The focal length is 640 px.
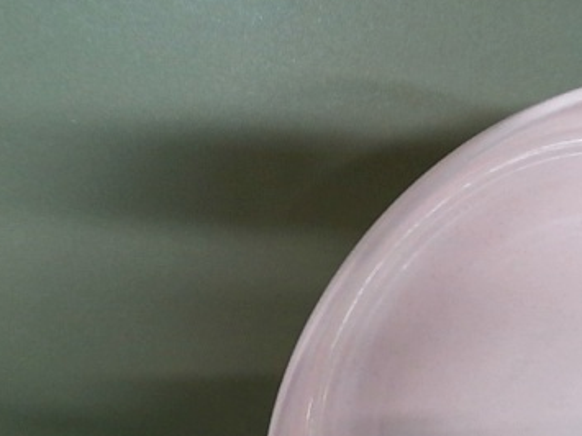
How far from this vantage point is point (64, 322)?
21.4cm

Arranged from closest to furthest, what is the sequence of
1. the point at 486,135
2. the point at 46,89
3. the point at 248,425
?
1. the point at 486,135
2. the point at 46,89
3. the point at 248,425

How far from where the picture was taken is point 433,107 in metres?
0.208

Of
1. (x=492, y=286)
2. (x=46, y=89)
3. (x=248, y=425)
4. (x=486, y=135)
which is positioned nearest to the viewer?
(x=486, y=135)

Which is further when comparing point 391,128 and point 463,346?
point 391,128

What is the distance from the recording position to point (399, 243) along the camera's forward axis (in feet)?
0.448

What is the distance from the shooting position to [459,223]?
0.140m

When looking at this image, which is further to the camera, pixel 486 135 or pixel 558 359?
pixel 558 359

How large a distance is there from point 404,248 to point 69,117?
118mm

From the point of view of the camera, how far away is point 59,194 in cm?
20.5

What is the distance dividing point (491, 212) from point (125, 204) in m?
0.118

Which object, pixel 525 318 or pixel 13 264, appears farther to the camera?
pixel 13 264

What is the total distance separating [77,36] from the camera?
0.195 metres

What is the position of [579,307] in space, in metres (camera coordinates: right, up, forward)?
(0.071, -0.022, 0.153)

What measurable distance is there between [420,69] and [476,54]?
19mm

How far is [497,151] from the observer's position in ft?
0.425

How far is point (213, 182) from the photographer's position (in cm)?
20.8

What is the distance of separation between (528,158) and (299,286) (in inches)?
4.04

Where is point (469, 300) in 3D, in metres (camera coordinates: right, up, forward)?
(0.043, -0.020, 0.150)

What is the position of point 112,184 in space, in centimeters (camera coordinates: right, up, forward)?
(-5.7, 1.1, 20.6)

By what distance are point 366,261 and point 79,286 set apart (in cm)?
11.7

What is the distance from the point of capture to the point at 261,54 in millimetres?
201

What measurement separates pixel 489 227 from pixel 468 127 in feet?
0.252
